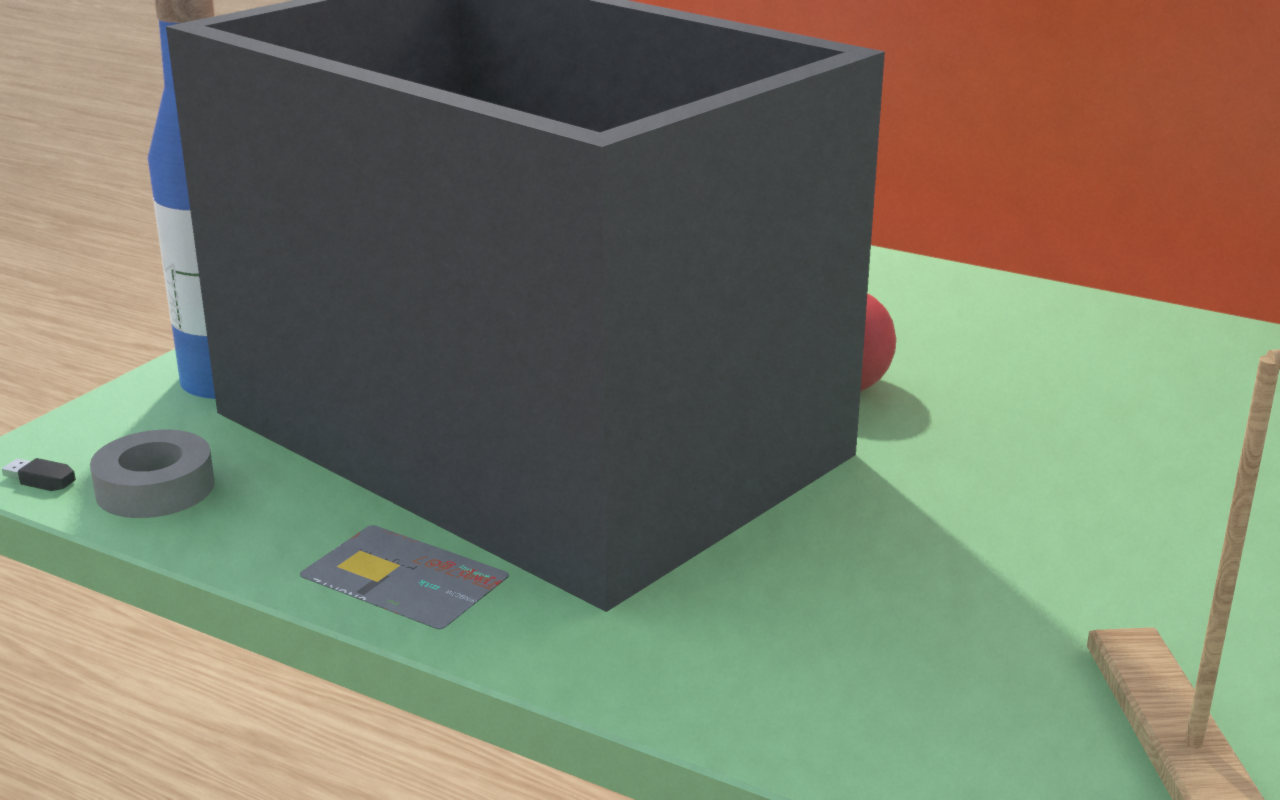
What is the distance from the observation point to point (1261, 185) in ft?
3.712

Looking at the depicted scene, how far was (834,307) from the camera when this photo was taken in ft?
2.600

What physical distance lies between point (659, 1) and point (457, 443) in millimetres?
671

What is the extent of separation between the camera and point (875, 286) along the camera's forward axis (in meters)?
1.068

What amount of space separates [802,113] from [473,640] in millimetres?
280

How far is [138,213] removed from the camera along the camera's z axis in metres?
2.959

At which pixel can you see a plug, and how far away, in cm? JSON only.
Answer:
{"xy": [40, 473], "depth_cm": 81.7}

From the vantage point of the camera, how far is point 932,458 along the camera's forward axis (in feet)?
2.796

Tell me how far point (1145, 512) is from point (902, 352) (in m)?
0.214

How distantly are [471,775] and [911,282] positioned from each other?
0.732 meters

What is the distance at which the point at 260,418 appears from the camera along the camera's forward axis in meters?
0.869

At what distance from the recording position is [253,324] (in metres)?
0.840

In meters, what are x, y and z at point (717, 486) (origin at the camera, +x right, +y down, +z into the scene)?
(0.037, 0.042, 0.760)

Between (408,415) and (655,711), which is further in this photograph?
(408,415)

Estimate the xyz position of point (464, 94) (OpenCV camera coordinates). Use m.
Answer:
(-0.105, -0.183, 0.948)

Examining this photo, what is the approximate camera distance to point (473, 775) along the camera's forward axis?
153.9cm

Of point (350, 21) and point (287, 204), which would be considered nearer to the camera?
point (287, 204)

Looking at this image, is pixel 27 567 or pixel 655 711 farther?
pixel 27 567
